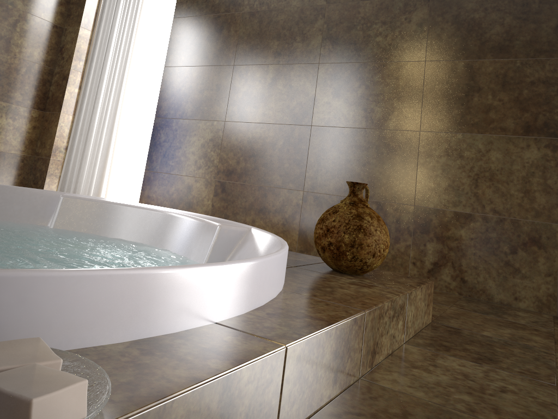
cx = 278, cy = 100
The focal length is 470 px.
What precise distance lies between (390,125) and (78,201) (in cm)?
148

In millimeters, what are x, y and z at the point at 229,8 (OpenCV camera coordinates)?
(-326, -605, 3082)

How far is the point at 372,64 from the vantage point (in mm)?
2496

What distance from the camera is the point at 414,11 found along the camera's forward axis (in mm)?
2452

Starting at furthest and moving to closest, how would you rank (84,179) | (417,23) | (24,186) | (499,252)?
(24,186) > (84,179) > (417,23) > (499,252)

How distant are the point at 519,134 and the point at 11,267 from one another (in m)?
1.97

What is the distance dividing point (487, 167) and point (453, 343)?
104 cm

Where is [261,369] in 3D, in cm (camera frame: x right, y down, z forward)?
(-2, 34, 60)

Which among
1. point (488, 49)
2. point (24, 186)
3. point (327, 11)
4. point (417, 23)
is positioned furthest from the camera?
point (24, 186)

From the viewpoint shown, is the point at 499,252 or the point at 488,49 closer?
the point at 499,252

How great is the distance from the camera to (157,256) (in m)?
1.53

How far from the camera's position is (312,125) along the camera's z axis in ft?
8.49

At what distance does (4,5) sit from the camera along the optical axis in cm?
348

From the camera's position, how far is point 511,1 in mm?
2229

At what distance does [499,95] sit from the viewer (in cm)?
216

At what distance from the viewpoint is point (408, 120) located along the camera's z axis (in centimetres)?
233

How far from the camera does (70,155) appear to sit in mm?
3411

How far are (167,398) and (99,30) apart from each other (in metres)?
3.51

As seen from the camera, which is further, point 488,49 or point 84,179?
point 84,179

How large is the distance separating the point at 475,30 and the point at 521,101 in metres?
0.41

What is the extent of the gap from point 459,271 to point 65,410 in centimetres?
204

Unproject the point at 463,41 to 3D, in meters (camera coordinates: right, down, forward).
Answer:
(0.90, -0.29, 2.29)
